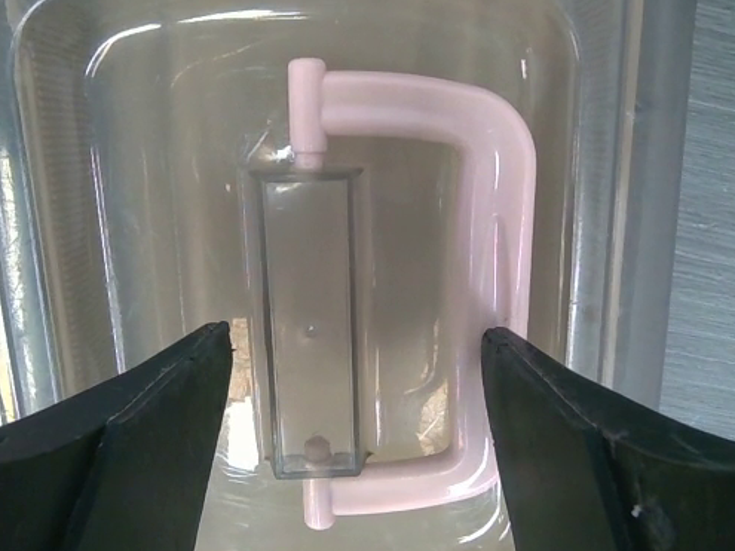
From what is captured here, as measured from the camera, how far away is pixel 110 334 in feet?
0.536

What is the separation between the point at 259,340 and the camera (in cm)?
14.4

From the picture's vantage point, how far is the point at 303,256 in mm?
141

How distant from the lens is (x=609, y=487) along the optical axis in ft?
0.243

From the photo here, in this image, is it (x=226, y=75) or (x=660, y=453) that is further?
(x=226, y=75)

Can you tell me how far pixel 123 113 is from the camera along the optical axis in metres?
0.153

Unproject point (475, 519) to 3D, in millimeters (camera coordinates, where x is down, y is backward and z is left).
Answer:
(71, -171, -32)

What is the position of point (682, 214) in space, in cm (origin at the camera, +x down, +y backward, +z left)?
(-3.8, -36.1, -19.6)

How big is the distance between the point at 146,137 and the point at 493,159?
0.300 ft

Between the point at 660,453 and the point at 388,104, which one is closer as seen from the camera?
the point at 660,453

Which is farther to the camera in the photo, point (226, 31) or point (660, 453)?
point (226, 31)

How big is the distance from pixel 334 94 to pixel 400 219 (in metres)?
0.034

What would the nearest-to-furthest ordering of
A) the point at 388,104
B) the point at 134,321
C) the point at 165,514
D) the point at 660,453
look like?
1. the point at 660,453
2. the point at 165,514
3. the point at 388,104
4. the point at 134,321

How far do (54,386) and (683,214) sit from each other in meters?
0.355

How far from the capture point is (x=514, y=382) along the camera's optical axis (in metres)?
0.120

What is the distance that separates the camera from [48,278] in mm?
147

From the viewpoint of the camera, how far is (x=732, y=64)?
342 millimetres

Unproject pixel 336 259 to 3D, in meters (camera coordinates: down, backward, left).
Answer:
(-0.004, -0.143, 0.008)

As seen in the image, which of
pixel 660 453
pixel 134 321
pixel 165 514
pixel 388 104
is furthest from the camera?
pixel 134 321

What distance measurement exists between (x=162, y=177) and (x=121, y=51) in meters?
0.034

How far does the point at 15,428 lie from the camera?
0.083 m

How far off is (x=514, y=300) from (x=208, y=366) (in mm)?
75

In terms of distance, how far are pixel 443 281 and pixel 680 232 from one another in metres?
0.278
